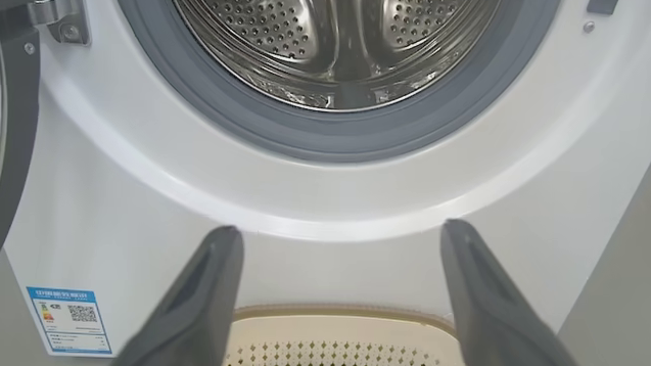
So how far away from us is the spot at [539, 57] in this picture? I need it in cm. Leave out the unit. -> 38.9
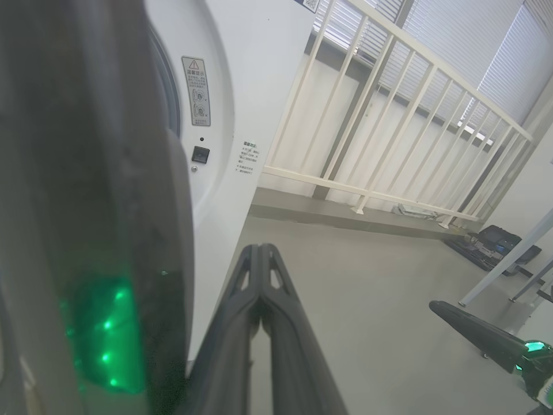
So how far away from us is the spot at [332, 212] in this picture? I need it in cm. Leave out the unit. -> 157.7
